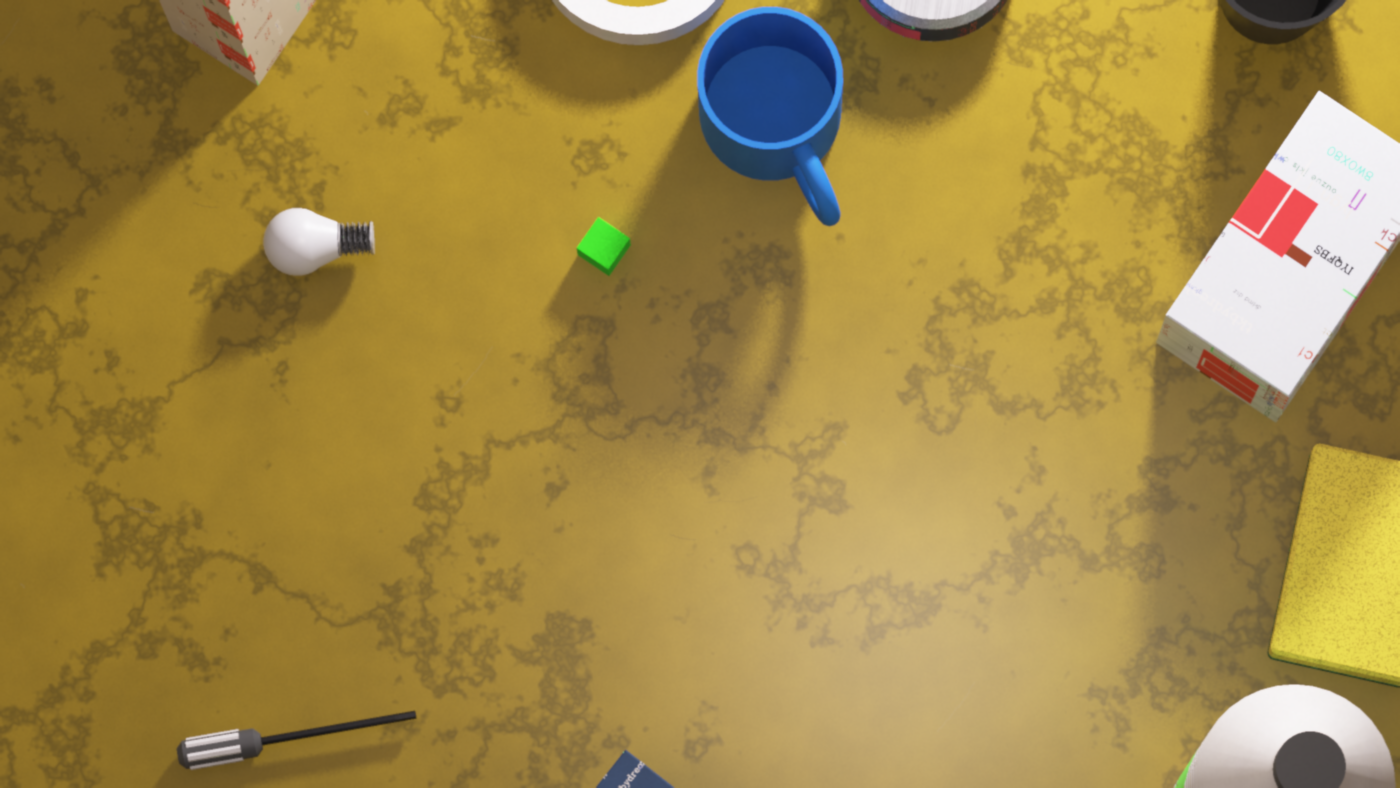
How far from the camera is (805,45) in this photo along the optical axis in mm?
2931

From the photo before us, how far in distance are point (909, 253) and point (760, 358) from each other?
0.291 ft

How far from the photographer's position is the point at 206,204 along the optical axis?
2949 millimetres

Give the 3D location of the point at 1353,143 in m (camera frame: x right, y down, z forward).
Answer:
(0.309, -0.119, 2.870)

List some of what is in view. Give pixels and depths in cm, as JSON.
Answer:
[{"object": "box", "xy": [1291, 260], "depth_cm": 286.1}, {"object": "bulb", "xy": [312, 241], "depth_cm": 291.5}]

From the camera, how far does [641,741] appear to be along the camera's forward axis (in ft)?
9.526

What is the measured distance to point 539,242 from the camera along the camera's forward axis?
2944 millimetres

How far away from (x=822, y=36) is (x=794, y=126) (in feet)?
0.256

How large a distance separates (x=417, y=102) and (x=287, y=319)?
124 mm

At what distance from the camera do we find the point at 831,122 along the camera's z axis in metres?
2.892

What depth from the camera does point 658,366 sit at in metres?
2.934

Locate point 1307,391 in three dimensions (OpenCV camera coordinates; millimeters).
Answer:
(293, -1, 2928)

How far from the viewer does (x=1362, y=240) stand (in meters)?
2.862

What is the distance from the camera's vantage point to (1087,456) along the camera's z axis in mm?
2924

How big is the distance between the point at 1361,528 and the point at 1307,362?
0.305 feet
